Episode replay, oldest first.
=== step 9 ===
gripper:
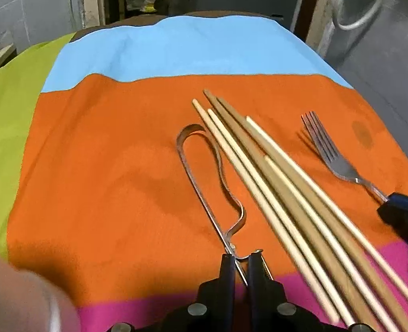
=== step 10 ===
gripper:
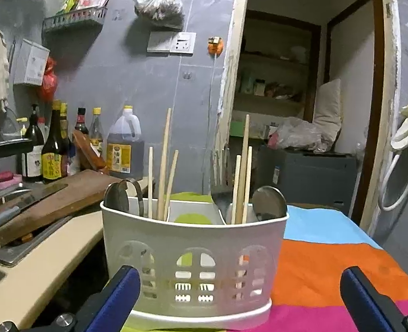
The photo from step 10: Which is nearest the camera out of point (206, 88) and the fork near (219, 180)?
The fork near (219, 180).
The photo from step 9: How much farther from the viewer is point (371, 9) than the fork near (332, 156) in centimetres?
34.5 centimetres.
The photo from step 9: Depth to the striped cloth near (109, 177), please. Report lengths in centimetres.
15.2 centimetres.
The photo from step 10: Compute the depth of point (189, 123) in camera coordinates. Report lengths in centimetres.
87.0 centimetres.
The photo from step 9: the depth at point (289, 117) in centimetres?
20.1 centimetres.
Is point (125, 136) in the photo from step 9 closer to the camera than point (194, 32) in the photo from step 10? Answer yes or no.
Yes.
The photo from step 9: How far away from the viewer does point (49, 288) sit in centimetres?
9.4 centimetres.
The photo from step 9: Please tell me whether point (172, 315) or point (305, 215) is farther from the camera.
Point (305, 215).
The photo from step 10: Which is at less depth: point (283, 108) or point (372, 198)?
Point (372, 198).
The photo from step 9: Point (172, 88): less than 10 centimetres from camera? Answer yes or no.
No.
